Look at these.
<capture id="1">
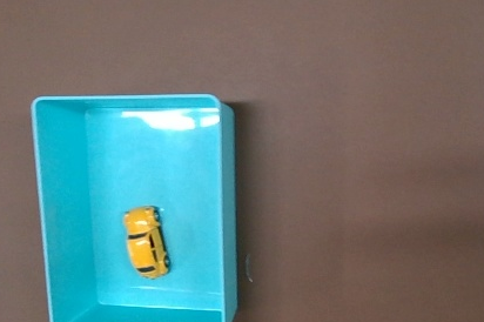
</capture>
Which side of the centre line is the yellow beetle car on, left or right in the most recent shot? left
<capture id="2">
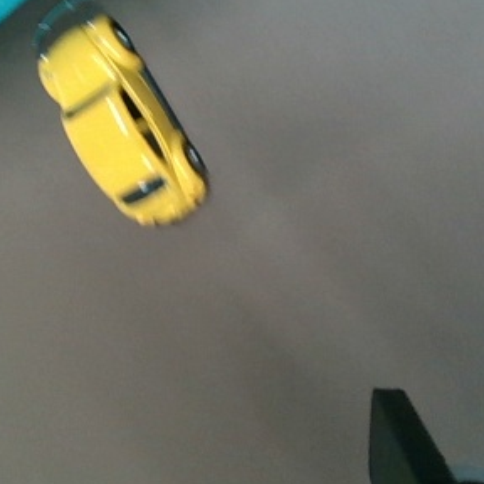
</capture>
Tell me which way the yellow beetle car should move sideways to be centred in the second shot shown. right
